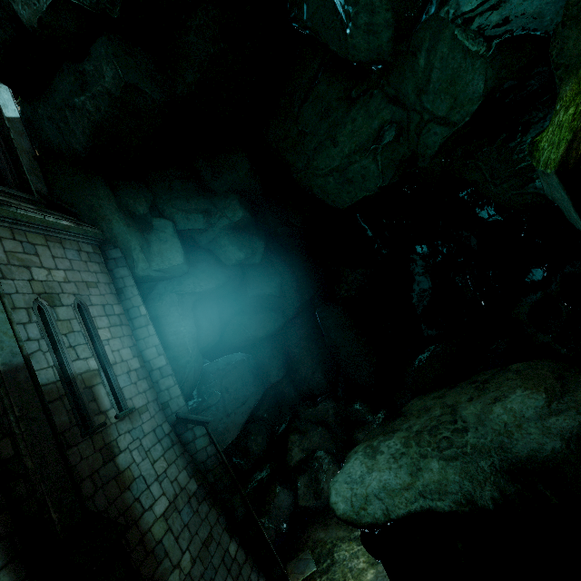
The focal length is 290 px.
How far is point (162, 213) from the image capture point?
9.79m

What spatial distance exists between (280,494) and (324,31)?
16.9m

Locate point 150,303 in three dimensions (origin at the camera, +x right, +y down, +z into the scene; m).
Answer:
(-4.79, 0.45, 9.91)

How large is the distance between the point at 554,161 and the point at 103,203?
10.4 meters

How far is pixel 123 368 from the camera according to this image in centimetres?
766

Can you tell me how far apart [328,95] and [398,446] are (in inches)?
348

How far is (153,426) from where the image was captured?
7.74m

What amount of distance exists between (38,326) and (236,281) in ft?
27.5

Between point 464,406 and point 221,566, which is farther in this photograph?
point 221,566

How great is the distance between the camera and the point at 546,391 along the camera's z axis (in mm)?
5703

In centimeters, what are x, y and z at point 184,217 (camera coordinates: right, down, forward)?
(-367, -254, 1009)

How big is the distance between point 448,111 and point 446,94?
299 millimetres

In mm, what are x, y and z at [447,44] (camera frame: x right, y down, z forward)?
(2556, -4023, 4742)

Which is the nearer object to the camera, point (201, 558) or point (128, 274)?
point (201, 558)

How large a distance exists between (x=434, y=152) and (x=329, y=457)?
14609 mm

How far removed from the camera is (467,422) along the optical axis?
6.26 meters

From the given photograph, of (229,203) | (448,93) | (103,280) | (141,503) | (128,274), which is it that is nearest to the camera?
(448,93)

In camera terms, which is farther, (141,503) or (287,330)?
(287,330)

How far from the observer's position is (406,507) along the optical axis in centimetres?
552

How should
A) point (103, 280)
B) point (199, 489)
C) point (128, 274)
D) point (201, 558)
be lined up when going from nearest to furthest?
point (201, 558) < point (199, 489) < point (103, 280) < point (128, 274)

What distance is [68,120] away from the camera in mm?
7934

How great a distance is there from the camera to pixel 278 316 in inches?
623

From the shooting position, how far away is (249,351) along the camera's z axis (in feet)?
53.5
